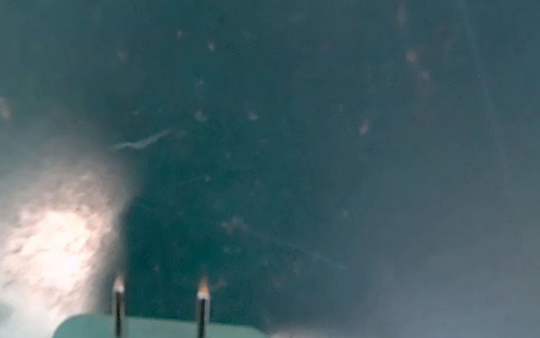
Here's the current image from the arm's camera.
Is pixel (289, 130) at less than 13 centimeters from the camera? Yes
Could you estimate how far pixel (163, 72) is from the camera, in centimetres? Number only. 9.5
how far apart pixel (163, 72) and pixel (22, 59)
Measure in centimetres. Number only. 3.0
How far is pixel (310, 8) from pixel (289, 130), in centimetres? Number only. 2.2
